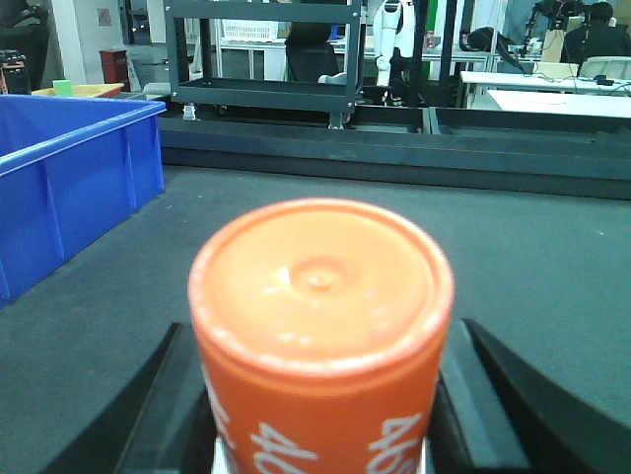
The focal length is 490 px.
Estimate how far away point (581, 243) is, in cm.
77.2
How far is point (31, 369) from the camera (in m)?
0.49
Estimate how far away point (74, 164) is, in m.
0.68
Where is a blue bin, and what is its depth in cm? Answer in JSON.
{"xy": [59, 168], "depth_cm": 64.6}
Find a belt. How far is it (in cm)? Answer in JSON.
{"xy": [552, 257], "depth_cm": 73.1}
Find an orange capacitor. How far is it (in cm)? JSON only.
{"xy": [320, 316], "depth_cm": 8.2}
